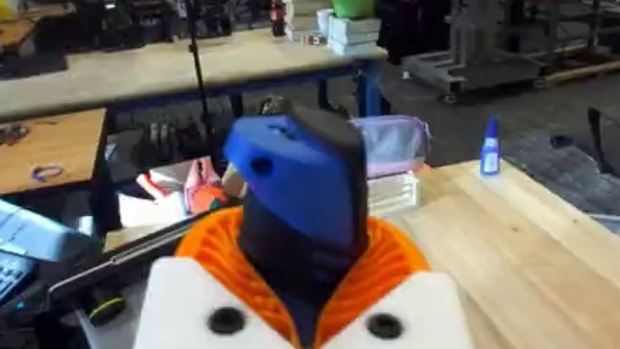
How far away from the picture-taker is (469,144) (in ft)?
10.225

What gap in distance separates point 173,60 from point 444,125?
1821mm

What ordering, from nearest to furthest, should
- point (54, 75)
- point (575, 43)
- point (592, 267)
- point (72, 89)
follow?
point (592, 267) < point (72, 89) < point (54, 75) < point (575, 43)

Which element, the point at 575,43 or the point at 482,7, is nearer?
the point at 482,7

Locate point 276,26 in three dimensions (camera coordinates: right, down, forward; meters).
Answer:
(-0.190, -0.825, 2.876)

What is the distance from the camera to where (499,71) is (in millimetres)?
3955

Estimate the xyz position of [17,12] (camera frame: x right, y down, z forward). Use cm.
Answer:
(-236.3, -131.5, 411.6)

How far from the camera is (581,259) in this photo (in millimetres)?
740

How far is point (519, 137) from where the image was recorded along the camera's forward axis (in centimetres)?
316.6

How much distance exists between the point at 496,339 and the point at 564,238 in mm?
257

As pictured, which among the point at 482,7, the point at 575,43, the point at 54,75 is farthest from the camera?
the point at 575,43

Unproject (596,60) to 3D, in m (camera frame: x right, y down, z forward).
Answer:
(2.342, -0.937, 4.310)

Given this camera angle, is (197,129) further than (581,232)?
Yes

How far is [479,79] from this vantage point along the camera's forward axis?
3.834 meters

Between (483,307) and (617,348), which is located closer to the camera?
(617,348)

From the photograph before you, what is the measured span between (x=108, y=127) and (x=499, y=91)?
3.063 m

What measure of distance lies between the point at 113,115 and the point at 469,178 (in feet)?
4.997

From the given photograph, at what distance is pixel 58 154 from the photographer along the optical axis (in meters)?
1.498

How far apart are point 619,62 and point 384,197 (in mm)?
4126

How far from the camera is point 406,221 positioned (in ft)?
2.832

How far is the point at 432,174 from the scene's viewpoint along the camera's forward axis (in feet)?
3.287

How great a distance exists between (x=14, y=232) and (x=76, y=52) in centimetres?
223.9

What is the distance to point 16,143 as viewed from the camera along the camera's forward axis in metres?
1.606
